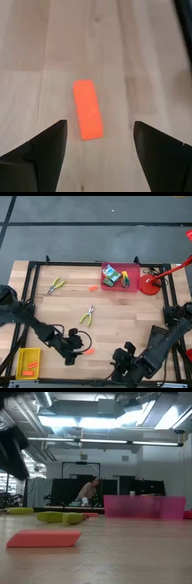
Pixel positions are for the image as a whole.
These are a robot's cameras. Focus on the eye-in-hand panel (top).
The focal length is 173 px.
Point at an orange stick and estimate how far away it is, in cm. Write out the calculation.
Location: (88, 109)
Opposite edges: (82, 79), (93, 138)
Size in pixels = sqrt((93 - 82)**2 + (138 - 79)**2) = 60 px
Real size ~ 6.3 cm
Distance = focal length * real size / size in pixels = 173 * 6.3 / 60 = 18.2 cm
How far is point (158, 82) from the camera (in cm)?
20.8
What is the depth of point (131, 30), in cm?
23.4
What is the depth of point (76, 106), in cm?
18.0
